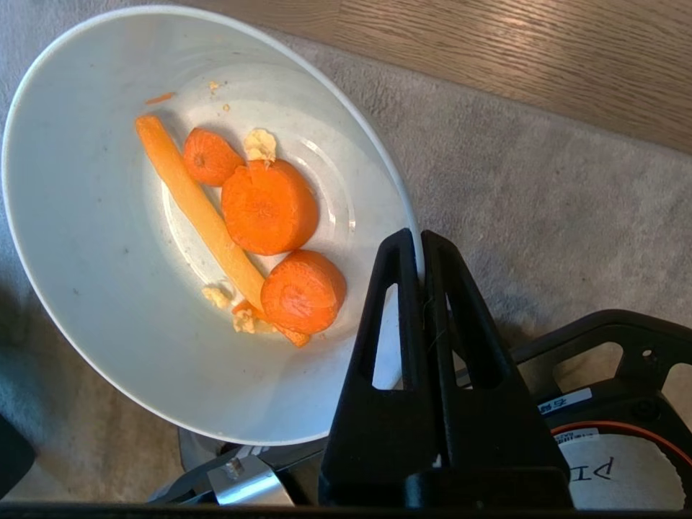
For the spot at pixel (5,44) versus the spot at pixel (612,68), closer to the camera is the spot at pixel (612,68).
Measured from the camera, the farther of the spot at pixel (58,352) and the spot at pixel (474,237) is the spot at pixel (58,352).
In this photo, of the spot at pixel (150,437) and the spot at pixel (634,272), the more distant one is the spot at pixel (150,437).
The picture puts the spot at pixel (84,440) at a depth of 42.4 inches.
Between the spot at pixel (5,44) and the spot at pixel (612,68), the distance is 39.6 inches.
